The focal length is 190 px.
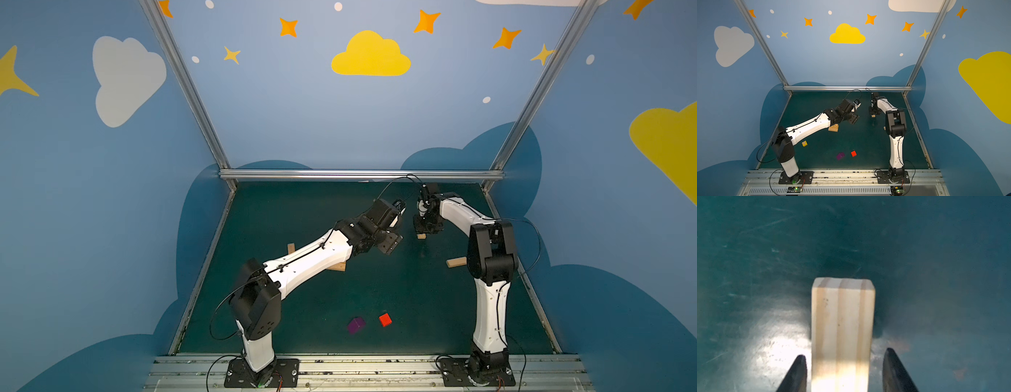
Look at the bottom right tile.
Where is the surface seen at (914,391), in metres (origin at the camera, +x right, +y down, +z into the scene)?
(0.021, 0.032, 0.079)

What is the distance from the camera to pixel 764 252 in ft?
0.301

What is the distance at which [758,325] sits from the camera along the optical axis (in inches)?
4.20

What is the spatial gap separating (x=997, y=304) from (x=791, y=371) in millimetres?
110

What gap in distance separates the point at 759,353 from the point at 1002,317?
0.448 ft

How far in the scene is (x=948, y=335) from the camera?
0.385 ft

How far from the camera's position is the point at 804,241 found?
0.091 metres

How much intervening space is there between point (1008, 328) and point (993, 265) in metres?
0.036

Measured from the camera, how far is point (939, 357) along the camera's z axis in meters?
0.122

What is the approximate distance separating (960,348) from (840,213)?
9.7 cm

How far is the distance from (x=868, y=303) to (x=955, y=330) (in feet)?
0.190

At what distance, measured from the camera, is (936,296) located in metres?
0.108

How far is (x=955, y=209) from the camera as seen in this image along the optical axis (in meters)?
0.092

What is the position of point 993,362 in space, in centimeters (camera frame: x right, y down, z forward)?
(7.9, 3.5, 12.6)

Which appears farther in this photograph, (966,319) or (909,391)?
(966,319)

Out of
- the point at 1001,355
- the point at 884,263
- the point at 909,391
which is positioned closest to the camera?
the point at 909,391

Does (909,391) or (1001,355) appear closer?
(909,391)

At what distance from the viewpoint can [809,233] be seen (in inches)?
3.55

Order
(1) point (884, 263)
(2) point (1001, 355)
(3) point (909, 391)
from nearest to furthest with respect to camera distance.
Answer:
1. (3) point (909, 391)
2. (1) point (884, 263)
3. (2) point (1001, 355)

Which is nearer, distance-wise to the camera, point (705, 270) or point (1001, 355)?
point (705, 270)

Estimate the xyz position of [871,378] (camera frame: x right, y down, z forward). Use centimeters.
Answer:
(0.9, 4.4, 12.4)

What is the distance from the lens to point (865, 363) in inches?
3.94

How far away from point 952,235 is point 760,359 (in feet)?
0.402
